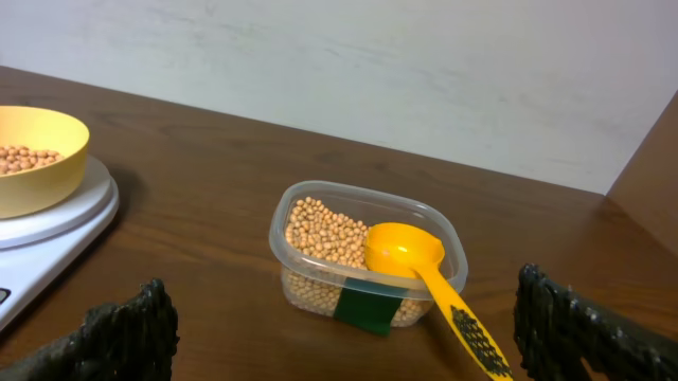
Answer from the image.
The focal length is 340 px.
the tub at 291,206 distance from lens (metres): 0.300
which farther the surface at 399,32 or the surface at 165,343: surface at 399,32
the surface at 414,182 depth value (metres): 0.536
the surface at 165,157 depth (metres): 0.445
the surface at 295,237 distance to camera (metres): 0.278
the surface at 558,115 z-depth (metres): 0.595
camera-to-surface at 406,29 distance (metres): 0.527
